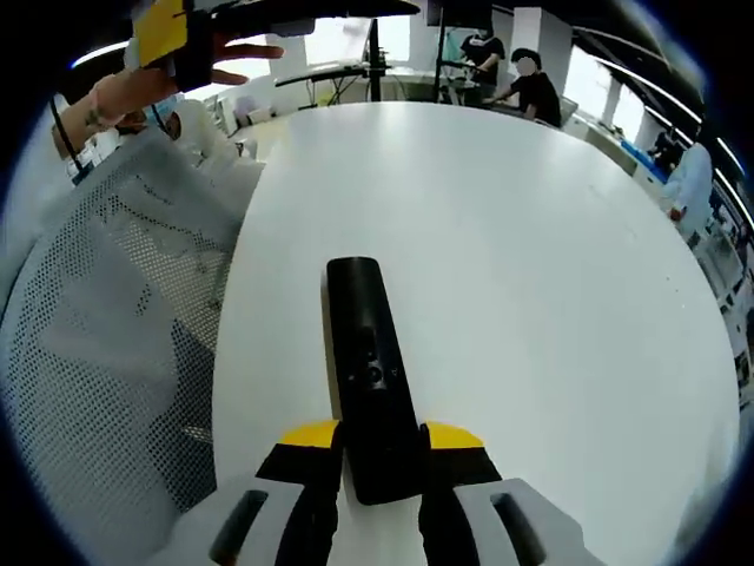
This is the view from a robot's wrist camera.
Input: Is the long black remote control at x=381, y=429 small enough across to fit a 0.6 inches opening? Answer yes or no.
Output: no
